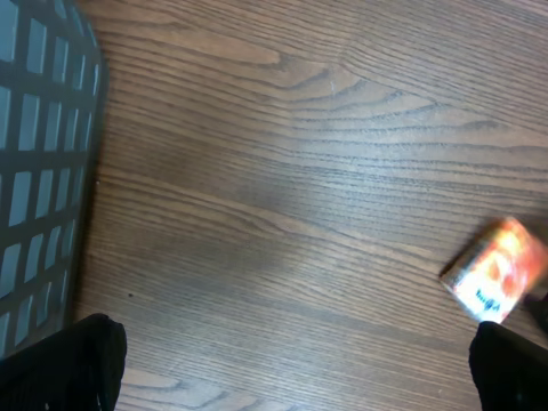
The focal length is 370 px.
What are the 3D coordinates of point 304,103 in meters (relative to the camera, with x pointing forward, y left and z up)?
(0.296, -0.025, 0.081)

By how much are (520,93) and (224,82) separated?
0.242 m

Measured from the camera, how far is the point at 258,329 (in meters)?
0.317

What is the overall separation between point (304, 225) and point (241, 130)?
0.092 m

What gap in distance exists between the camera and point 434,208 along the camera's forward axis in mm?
305

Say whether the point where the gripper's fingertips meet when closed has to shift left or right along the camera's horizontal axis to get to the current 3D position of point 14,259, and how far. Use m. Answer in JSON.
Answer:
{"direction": "left", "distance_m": 0.136}

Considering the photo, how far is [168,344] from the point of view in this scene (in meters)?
0.318

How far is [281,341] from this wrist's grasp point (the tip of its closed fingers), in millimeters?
238

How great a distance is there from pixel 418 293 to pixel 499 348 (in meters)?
0.247

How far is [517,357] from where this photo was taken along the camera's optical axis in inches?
2.93

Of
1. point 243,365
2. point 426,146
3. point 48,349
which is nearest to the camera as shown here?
point 48,349

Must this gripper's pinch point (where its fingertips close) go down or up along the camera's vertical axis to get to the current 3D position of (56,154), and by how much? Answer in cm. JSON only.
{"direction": "up", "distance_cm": 6.3}

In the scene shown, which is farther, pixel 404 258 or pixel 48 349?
pixel 404 258

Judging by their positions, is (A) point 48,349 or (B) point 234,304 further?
(B) point 234,304

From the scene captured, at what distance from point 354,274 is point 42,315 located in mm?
227

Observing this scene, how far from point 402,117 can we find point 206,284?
213 mm

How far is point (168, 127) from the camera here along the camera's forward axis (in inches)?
11.73

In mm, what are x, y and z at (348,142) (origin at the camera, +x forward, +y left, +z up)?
(299, -61, 51)

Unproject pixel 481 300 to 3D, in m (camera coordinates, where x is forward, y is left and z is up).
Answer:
(0.290, -0.168, -0.077)

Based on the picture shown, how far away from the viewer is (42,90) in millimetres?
190

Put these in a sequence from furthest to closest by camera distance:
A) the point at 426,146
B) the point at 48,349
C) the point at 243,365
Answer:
the point at 243,365, the point at 426,146, the point at 48,349

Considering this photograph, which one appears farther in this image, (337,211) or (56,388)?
(337,211)

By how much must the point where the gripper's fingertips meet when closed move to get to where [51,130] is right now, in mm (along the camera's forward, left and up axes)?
(112, 125, 75)

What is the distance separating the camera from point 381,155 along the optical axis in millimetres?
300

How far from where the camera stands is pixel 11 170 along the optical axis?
0.177 metres

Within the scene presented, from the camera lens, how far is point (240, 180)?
303mm

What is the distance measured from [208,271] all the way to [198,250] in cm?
1.9
